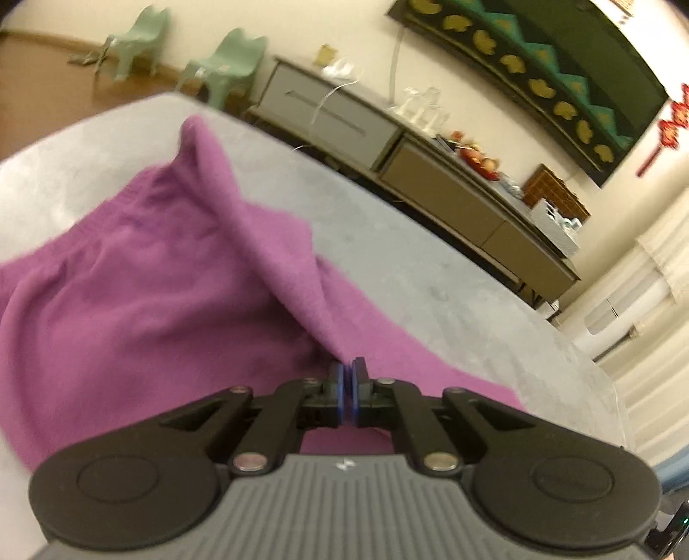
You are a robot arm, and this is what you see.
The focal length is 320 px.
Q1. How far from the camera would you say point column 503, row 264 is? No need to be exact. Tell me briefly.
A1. It's about 142 centimetres away.

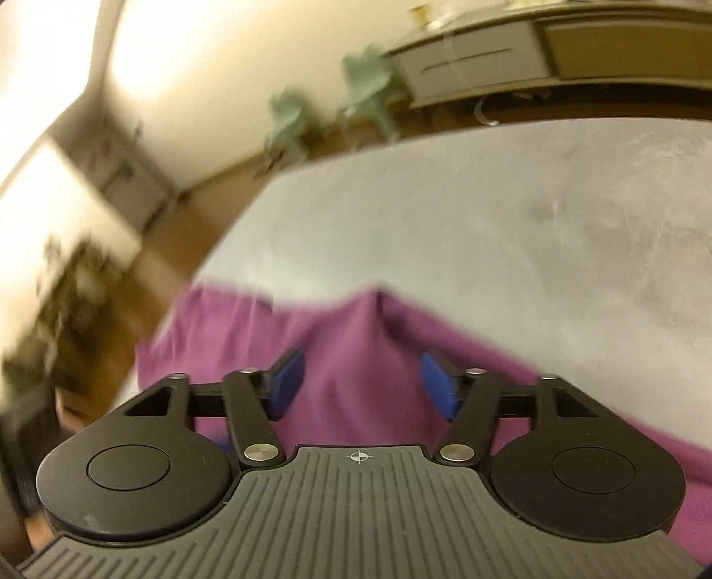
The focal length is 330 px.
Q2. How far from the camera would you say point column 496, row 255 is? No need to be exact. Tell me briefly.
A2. It's about 23 centimetres away.

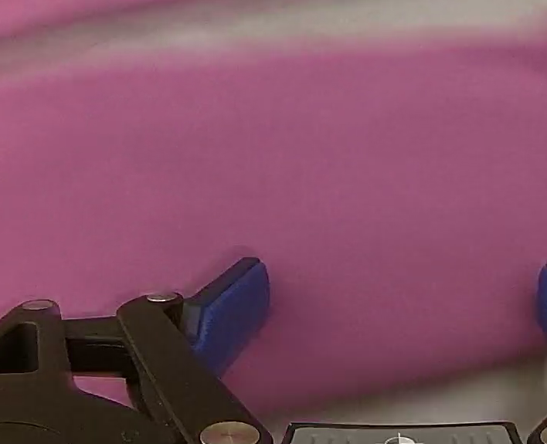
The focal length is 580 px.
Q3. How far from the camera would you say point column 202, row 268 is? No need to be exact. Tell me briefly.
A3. It's about 15 centimetres away.

